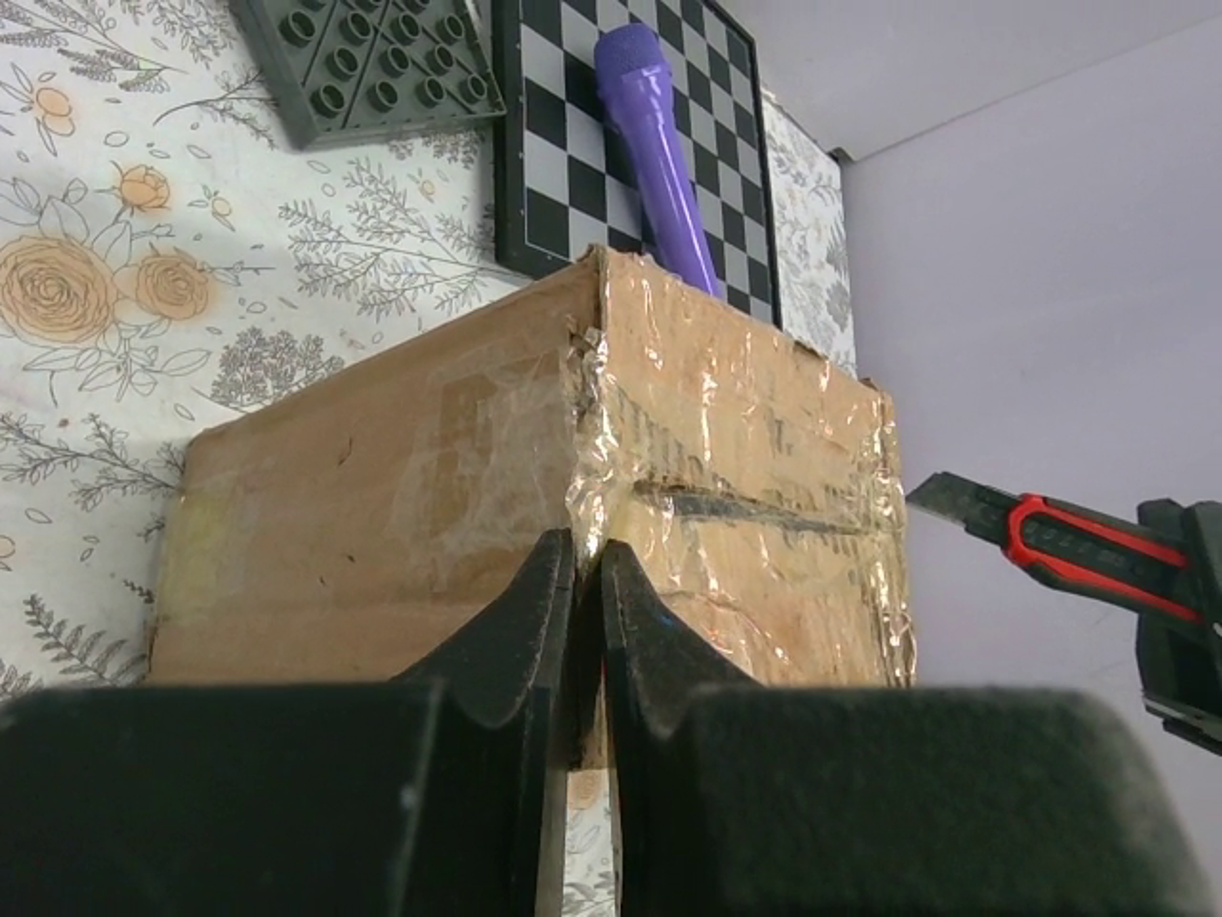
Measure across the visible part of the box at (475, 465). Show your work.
Actual size ≈ 24.5 cm
Opposite edges: (188, 465), (896, 467)
Size in pixels = √((896 − 188)² + (467 − 465)²) = 708 px
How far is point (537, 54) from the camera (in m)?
0.451
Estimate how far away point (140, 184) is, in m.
0.293
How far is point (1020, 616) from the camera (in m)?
0.727
